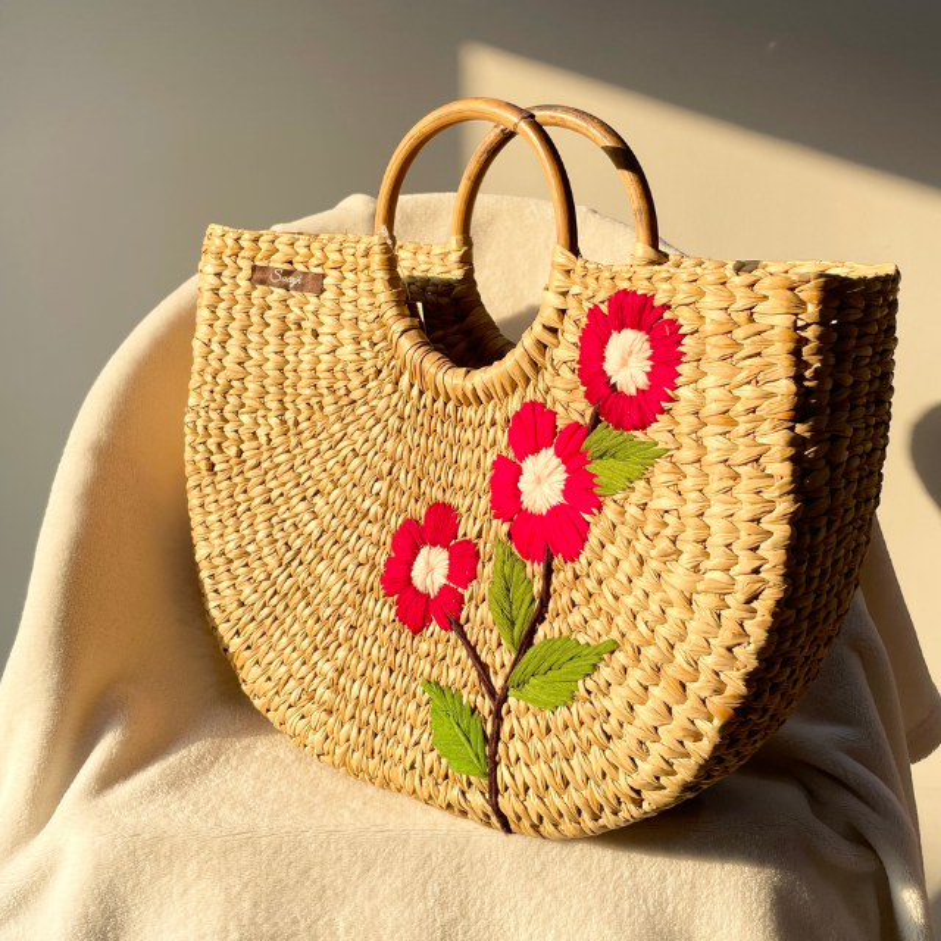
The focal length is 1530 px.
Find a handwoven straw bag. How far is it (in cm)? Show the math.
Position in the image: (528, 499)
Edges: (187, 475), (869, 516)
Apparent size = sqrt((869 - 187)^2 + (516 - 475)^2) = 683 px
True size: about 43.5 cm
Depth = focal length * true size / apparent size = 1530 * 43.5 / 683 = 97.4 cm
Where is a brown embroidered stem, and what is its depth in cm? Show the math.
Position in the image: (505, 691)
Edges: (502, 829), (546, 547)
Apparent size = sqrt((546 - 502)^2 + (829 - 547)^2) = 285 px
True size: about 18.3 cm
Depth = focal length * true size / apparent size = 1530 * 18.3 / 285 = 98.2 cm
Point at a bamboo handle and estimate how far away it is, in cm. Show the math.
Position in the image: (591, 134)
Edges: (474, 155), (649, 185)
Apparent size = sqrt((649 - 474)^2 + (185 - 155)^2) = 178 px
True size: about 12.0 cm
Depth = focal length * true size / apparent size = 1530 * 12.0 / 178 = 103.1 cm
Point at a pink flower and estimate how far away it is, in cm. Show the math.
Position in the image: (544, 485)
Edges: (537, 402), (553, 553)
Apparent size = sqrt((553 - 537)^2 + (553 - 402)^2) = 152 px
True size: about 9.6 cm
Depth = focal length * true size / apparent size = 1530 * 9.6 / 152 = 96.6 cm
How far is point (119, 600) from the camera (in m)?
1.204
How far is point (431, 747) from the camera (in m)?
1.024
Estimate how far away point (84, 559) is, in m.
1.186
